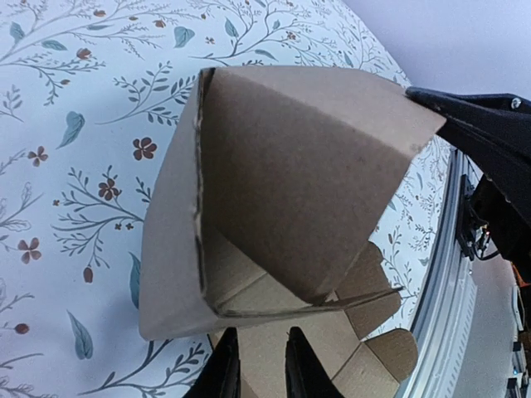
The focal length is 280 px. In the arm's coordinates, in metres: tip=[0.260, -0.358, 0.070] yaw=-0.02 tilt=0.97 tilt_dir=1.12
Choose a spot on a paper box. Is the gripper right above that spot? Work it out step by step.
Paper box: at (288, 157)
Spot straight below the gripper: (200, 328)
Offset right in the picture ≈ -0.022 m, ignoring height (the point only appears right of the landing spot because of the viewpoint)
Offset up in the picture ≈ 0.045 m
Picture right, in the arm's axes = (cos(yaw), sin(yaw)) = (cos(-0.02), sin(-0.02)) = (1.000, -0.020)
Picture up, in the arm's axes = (-sin(yaw), cos(yaw)) = (0.020, 1.000)
Move = offset right · picture right + offset up · picture up = -0.022 · (1.000, -0.020) + 0.045 · (0.020, 1.000) = (-0.021, 0.045) m
Target = tip + move = (0.260, -0.358) + (-0.021, 0.045) = (0.239, -0.313) m
Length of the move = √((-0.021)² + 0.045²) = 0.050 m
Lined up (within 0.02 m)? 0.050 ≥ 0.02, so no
